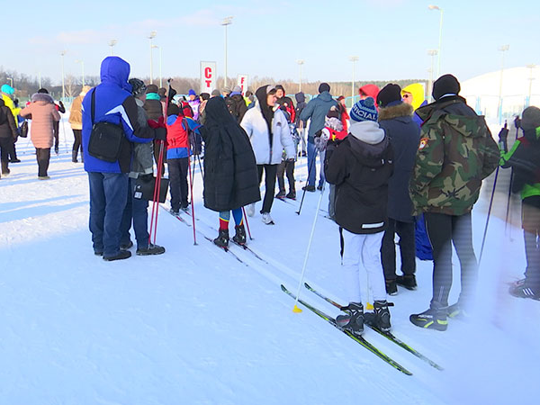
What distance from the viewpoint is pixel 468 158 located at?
352cm

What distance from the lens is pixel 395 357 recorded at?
10.7 ft

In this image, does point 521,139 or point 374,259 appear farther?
point 521,139

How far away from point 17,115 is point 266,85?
818cm

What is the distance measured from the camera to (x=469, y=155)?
138 inches

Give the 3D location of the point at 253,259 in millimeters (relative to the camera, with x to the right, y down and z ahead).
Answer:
(-180, 615, 5325)

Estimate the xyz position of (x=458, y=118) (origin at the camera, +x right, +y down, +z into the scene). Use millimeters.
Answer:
(1303, -582, 3460)

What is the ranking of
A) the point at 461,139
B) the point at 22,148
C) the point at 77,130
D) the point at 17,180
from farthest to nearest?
the point at 22,148 > the point at 77,130 > the point at 17,180 > the point at 461,139

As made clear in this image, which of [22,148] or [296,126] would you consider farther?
[22,148]

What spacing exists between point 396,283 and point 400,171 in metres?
1.05

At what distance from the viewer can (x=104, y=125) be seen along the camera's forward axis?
15.6ft

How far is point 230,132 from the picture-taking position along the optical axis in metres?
5.35

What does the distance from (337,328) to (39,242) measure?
3845mm

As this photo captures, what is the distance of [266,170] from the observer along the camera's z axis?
22.6 ft

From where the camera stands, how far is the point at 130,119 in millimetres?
4809

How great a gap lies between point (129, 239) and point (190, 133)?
2.54 metres

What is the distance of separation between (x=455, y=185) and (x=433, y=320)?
1.01 metres

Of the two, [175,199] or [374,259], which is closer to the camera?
[374,259]

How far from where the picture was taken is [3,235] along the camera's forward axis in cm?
599

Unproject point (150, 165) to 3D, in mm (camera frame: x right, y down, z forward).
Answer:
(-1281, -401, 5291)

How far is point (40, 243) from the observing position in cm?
571

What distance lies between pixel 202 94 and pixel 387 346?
34.9 ft

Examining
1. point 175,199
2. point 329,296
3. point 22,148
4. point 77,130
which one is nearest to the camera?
point 329,296
